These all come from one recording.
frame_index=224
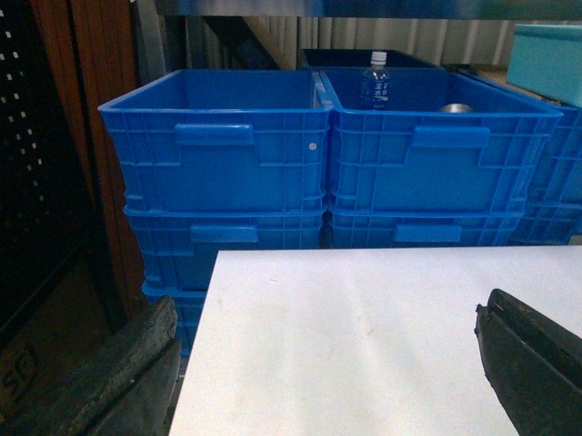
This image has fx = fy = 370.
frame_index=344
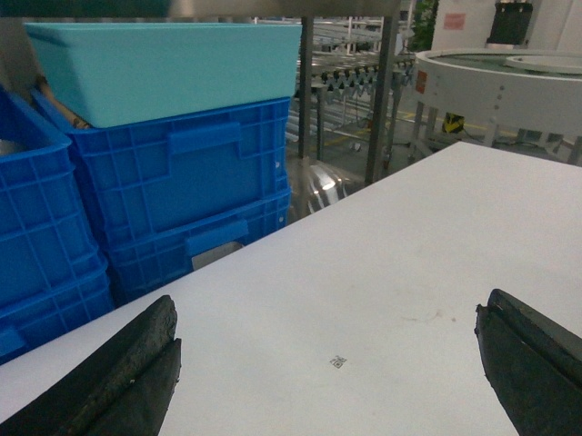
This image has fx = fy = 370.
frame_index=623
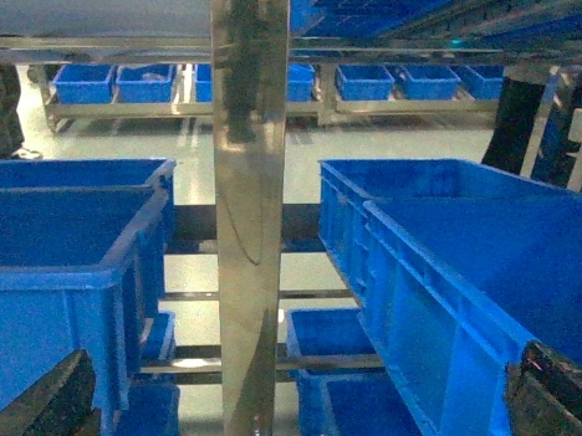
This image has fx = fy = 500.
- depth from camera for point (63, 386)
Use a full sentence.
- The distance between the camera and point (63, 386) comes out to 3 inches.
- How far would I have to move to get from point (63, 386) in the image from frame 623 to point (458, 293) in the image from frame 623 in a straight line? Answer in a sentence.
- A straight line from point (63, 386) in the image from frame 623 to point (458, 293) in the image from frame 623 would be 14 inches long.
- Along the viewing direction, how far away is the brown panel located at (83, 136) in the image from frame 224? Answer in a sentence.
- The brown panel located at (83, 136) in the image from frame 224 appears at a camera distance of 35 inches.
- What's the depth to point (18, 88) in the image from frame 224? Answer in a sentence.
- The camera is separated from point (18, 88) in the image from frame 224 by 30 inches.
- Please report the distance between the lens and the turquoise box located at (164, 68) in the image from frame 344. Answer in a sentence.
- From the lens, the turquoise box located at (164, 68) in the image from frame 344 is about 17 inches away.
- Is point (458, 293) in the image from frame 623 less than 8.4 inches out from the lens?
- No.
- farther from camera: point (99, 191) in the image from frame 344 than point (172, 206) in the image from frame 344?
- No.
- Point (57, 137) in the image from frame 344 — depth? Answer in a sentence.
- The camera is separated from point (57, 137) in the image from frame 344 by 15 inches.
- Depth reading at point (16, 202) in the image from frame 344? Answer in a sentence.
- The distance between the camera and point (16, 202) in the image from frame 344 comes out to 14 inches.
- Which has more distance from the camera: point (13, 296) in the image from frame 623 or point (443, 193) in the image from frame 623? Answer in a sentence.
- Ranking point (443, 193) in the image from frame 623 and point (13, 296) in the image from frame 623 by depth, the farther comes out as point (443, 193) in the image from frame 623.
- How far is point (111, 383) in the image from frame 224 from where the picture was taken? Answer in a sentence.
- The camera depth at point (111, 383) in the image from frame 224 is 3 inches.
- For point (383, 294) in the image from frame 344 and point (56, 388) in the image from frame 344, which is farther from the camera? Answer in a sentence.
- Of point (383, 294) in the image from frame 344 and point (56, 388) in the image from frame 344, the camera is farther from point (383, 294) in the image from frame 344.
